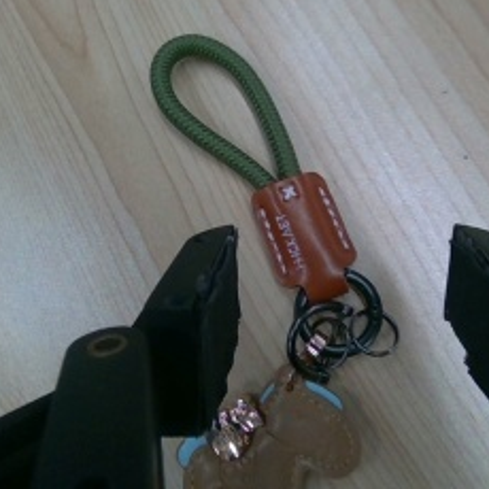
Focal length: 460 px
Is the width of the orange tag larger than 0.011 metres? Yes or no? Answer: yes
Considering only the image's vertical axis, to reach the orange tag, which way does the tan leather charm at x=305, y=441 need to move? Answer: up
